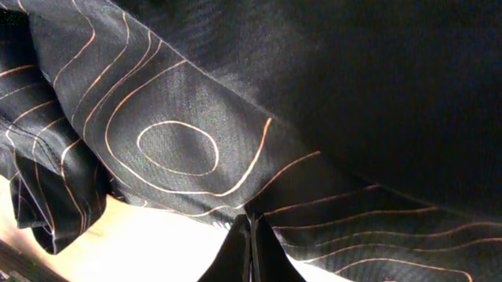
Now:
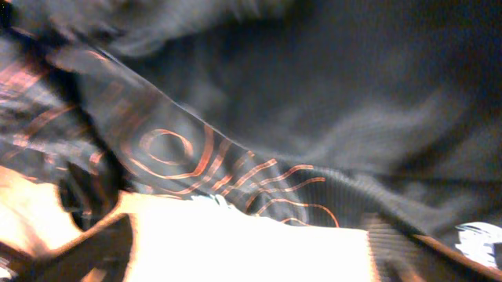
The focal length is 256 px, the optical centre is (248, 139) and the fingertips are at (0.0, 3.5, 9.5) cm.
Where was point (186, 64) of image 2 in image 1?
out of view
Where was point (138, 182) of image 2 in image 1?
[127, 192]
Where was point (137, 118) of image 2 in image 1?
[123, 92]
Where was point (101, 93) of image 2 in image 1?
[61, 48]
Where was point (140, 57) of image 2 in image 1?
out of view
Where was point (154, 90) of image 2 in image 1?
[153, 42]
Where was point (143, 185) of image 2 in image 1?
[136, 197]
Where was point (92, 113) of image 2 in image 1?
[52, 83]
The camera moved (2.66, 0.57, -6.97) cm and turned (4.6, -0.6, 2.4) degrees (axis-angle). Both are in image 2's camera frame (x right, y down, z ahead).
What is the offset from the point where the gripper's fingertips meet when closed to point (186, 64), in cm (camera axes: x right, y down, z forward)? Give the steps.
Match in image 1: out of view, so can't triangulate
Estimated depth ≈ 12.6 cm
Right of the camera = (x − centre x) × depth / focal length = (186 − 248) × 12.6 / 256 = -3.1 cm
Down from the camera = (y − centre y) × depth / focal length = (64 − 139) × 12.6 / 256 = -3.7 cm
From the fingertips = (right, down, depth) − fingertips = (-3.1, -3.7, 12.6) − (0.0, 3.5, 9.5) = (-3.1, -7.2, 3.1) cm
Between the fingers? no
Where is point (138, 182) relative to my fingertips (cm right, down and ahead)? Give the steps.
Match in image 1: (127, 192)
Lens distortion: small
With the camera's turn undone = (127, 192) rotated by (-4.6, 0.6, -2.4) degrees = (131, 219)
Disparity in y = 219 − 182 = 37 px
Pixels from centre = 219 − 139 = 80 px
Depth = (focal length × move down − pixels from centre × move ahead) / disparity = (256 × 0.57 − 80 × (-6.97)) / 37 = (145.92 − (-557.6)) / 37 = 703.52 / 37 = 19.0 cm
Right of the camera = (x − centre x) × depth / focal length = (138 − 248) × 19.0 / 256 = -8.2 cm
Down from the camera = (y − centre y) × depth / focal length = (182 − 139) × 19.0 / 256 = 3.2 cm
From the fingertips = (right, down, depth) − fingertips = (-8.2, 3.2, 19.0) − (0.0, 3.5, 9.5) = (-8.2, -0.3, 9.5) cm
Between the fingers? no
